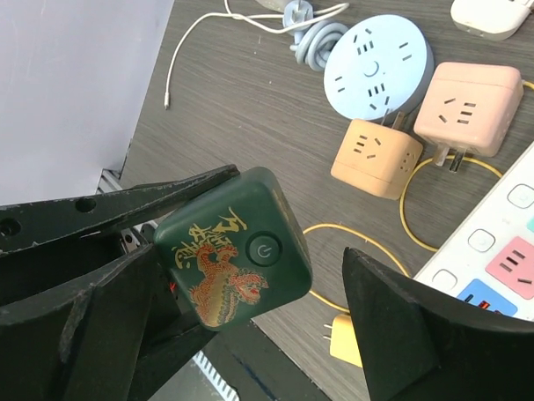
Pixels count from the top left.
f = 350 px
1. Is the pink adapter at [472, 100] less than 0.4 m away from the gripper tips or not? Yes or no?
yes
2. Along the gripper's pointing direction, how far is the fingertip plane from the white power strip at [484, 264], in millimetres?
~54 mm
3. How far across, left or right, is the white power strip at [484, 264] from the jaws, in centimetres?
17.8 cm right
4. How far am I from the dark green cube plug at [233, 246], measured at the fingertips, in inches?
~0.3 in
